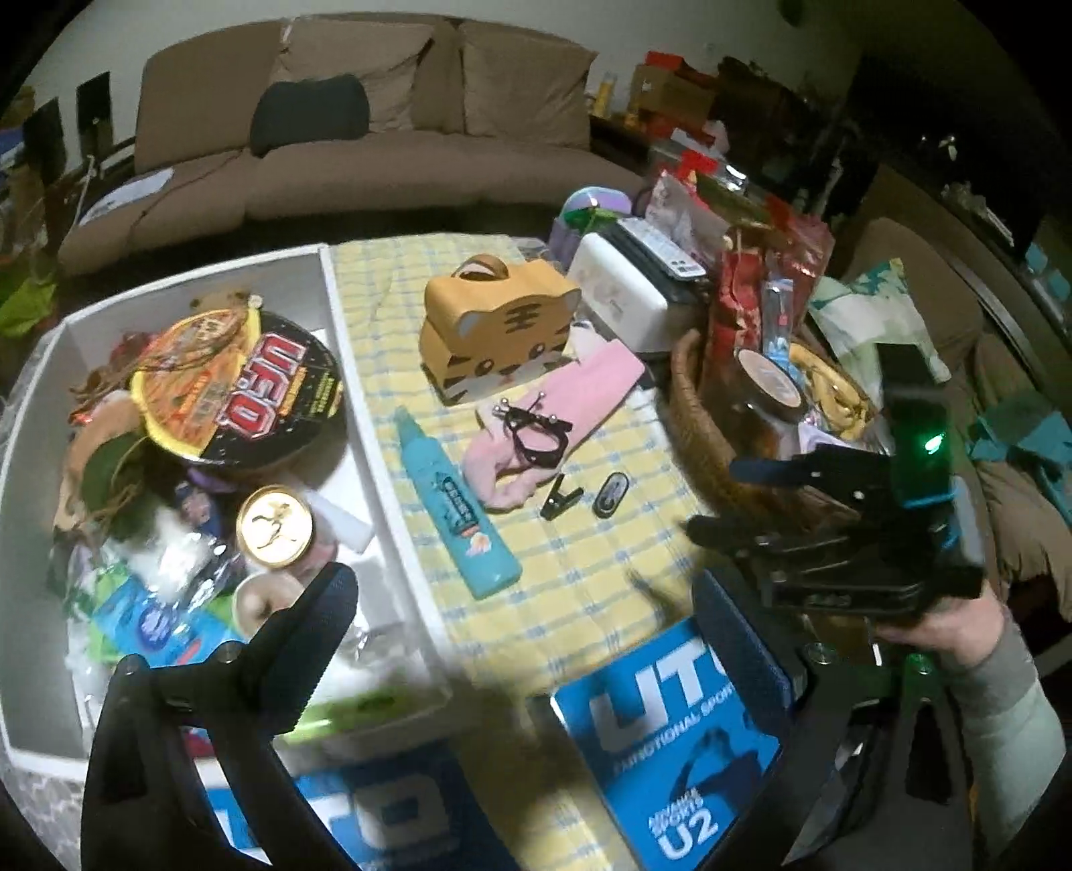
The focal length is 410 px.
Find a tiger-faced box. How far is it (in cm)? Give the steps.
Position in the image: (500, 336)
Opposite edges: (419, 344), (580, 292)
Span in the image = sqrt((580 - 419)^2 + (344 - 292)^2) = 169 px
Actual span: about 15.2 cm
Depth = focal length * actual span / span in the image = 410 * 15.2 / 169 = 36.9 cm
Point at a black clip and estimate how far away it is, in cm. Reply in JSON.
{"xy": [560, 500], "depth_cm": 32.5}
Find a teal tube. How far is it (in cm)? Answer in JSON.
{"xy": [459, 516], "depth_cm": 28.3}
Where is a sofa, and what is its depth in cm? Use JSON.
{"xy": [368, 167], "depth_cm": 81.3}
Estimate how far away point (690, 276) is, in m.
0.397
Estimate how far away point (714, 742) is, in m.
0.182
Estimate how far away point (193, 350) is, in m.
0.229
